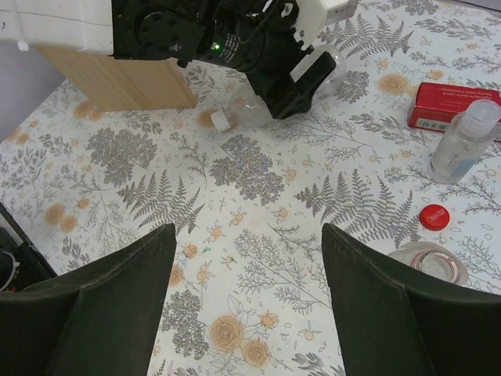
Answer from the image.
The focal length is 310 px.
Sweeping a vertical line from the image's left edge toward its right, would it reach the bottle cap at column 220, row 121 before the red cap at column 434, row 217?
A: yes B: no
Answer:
A
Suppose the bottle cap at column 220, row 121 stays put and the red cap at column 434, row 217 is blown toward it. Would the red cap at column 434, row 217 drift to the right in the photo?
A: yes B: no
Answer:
B
